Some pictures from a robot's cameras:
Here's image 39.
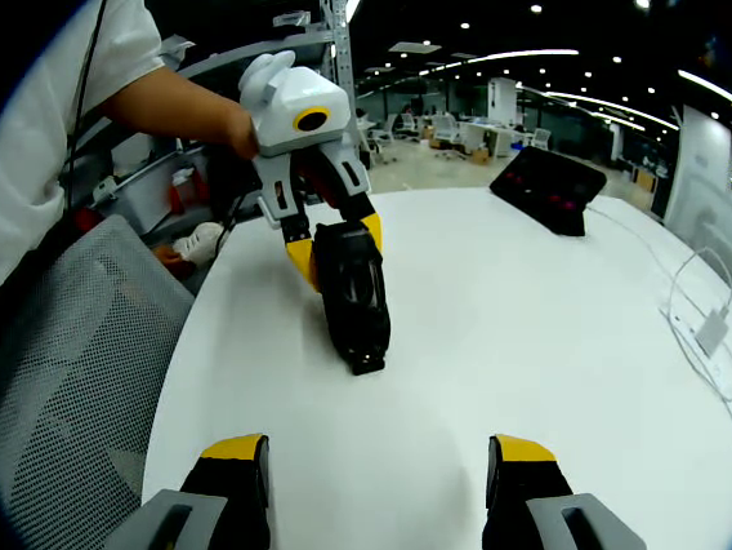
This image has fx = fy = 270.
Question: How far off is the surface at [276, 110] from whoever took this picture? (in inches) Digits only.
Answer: 6.4

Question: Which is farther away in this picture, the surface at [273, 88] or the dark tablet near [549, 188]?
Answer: dark tablet near [549, 188]

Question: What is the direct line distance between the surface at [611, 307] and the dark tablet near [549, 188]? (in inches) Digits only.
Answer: 10.6

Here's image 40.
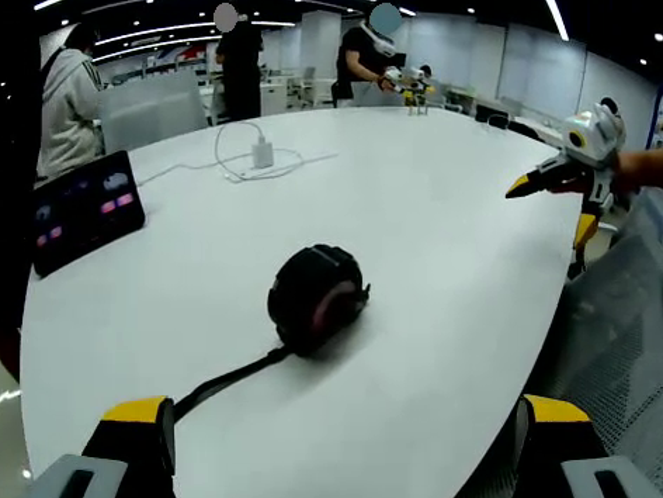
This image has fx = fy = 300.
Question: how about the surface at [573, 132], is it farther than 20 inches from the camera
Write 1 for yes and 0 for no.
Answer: 0

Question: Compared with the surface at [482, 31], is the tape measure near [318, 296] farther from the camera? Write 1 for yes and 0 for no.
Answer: 0

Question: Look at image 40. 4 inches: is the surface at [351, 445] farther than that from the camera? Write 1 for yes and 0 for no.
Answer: 1

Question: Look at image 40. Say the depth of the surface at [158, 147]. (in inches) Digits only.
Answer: 33.5

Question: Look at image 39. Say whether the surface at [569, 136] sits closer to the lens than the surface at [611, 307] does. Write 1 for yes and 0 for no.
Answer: 0

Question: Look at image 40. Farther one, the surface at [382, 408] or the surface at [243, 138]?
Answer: surface at [243, 138]

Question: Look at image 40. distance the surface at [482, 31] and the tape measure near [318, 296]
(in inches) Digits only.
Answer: 248.0

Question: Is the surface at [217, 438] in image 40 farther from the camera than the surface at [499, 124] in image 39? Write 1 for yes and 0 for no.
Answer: 0

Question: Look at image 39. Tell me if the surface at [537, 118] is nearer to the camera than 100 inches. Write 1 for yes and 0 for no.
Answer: 0

